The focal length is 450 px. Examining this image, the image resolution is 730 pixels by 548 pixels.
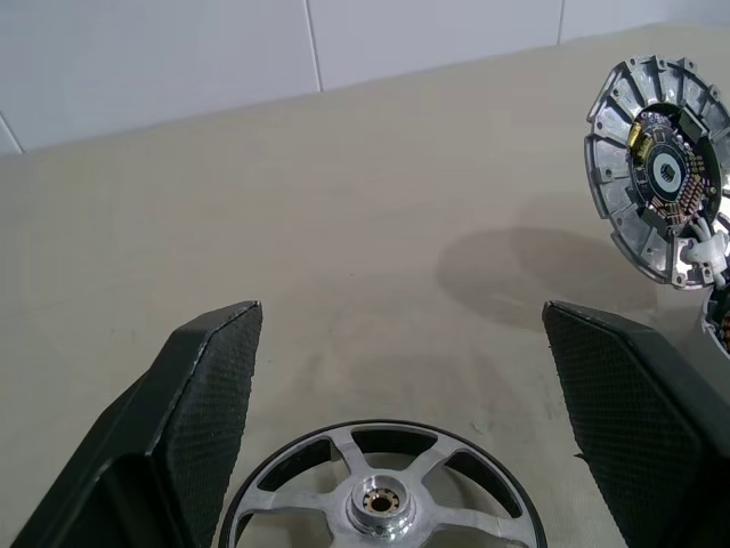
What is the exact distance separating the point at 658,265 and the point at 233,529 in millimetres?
165

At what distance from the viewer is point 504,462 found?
0.145 metres

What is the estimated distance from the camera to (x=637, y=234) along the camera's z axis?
0.162 meters

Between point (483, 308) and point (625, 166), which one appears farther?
point (483, 308)

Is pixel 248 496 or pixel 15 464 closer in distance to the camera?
pixel 248 496

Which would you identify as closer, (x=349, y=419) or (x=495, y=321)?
(x=349, y=419)

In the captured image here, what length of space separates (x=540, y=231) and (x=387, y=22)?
0.467m

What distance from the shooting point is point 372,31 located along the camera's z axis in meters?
0.605

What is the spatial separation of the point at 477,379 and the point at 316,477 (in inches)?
2.86

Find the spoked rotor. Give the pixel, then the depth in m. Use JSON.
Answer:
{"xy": [380, 501], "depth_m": 0.116}

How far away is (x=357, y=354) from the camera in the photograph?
194 mm

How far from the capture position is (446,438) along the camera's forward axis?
0.140 m

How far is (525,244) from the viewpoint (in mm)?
253

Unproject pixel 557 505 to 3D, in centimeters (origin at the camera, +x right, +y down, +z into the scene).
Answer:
(5.7, 7.3, 13.2)

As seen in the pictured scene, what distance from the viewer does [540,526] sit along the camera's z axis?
113mm

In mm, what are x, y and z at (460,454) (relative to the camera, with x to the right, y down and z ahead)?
(28, 59, 136)

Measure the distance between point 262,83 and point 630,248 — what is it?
56.2 cm

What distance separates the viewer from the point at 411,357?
7.43 inches
